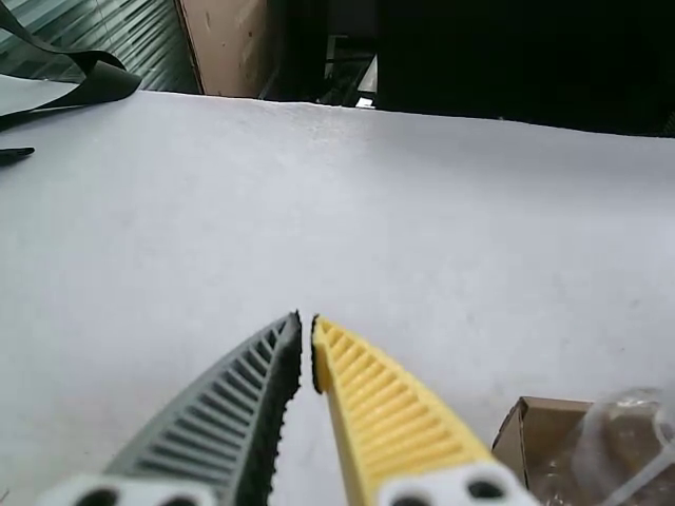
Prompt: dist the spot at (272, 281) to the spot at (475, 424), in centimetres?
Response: 13.1 centimetres.

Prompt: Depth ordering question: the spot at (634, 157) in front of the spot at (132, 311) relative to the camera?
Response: No.

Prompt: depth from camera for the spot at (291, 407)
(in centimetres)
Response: 22.7 centimetres.

